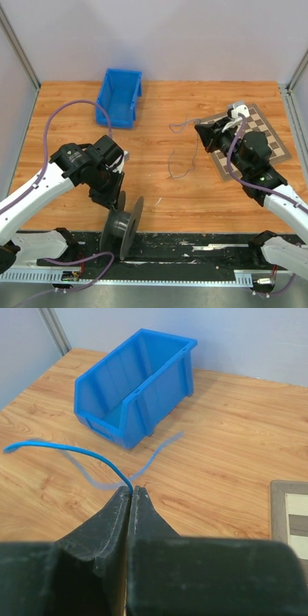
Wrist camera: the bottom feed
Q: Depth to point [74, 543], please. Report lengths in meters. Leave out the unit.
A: 0.074
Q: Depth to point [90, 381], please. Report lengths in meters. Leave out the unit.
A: 0.554
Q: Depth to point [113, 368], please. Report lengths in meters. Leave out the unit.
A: 0.588
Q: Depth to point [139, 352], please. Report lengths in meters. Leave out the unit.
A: 0.624
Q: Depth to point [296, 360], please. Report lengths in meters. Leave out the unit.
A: 0.528
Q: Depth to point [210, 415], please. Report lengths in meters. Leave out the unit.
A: 0.560
